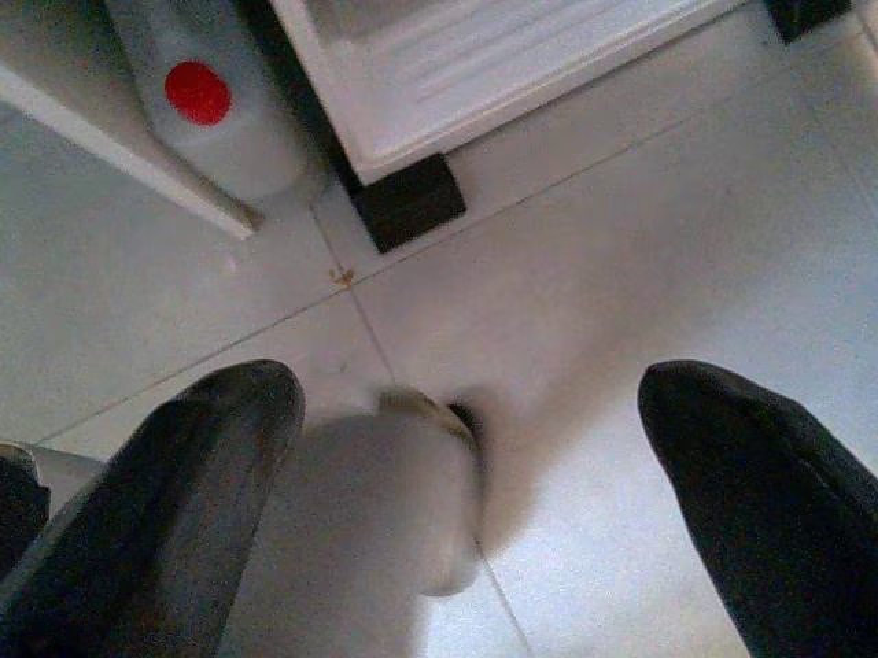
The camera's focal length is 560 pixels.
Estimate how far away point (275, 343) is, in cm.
61.9
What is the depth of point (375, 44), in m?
0.537
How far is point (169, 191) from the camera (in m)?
0.468
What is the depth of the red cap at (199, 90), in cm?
39.8
